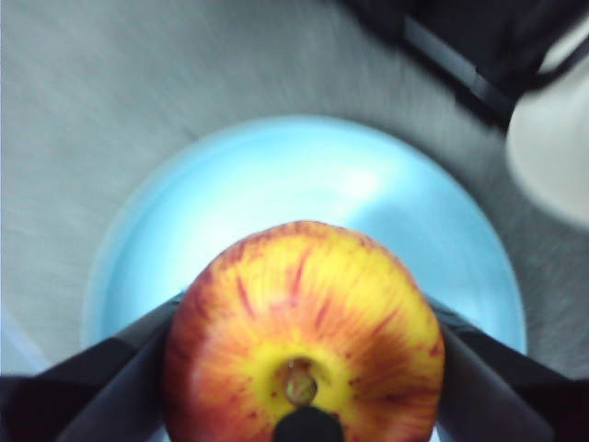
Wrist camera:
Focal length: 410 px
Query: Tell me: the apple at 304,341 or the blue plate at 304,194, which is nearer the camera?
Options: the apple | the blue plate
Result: the apple
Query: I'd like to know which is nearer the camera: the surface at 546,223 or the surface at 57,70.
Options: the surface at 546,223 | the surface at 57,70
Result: the surface at 546,223
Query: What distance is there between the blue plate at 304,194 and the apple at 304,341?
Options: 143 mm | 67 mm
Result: 143 mm
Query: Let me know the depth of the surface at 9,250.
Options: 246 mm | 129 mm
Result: 246 mm
